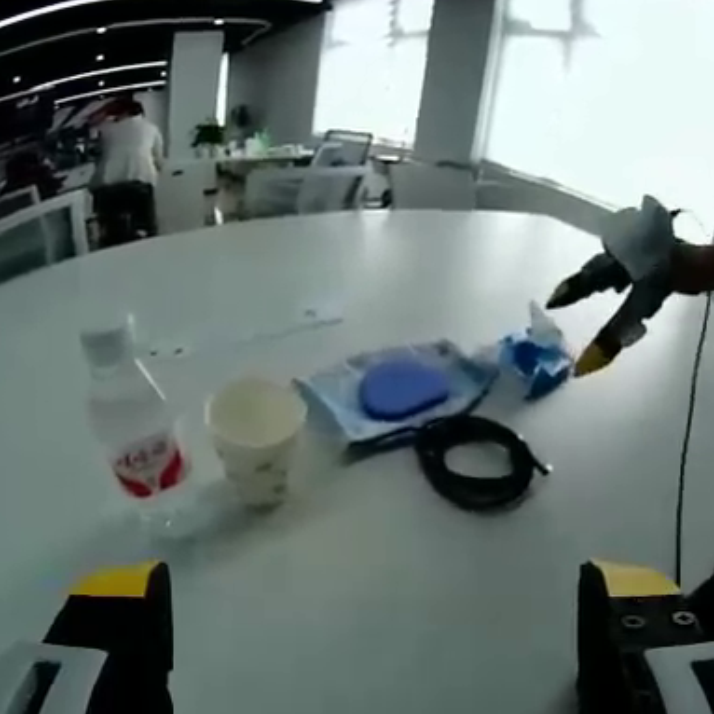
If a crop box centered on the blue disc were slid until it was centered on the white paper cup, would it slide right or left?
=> left
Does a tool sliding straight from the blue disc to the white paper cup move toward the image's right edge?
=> no
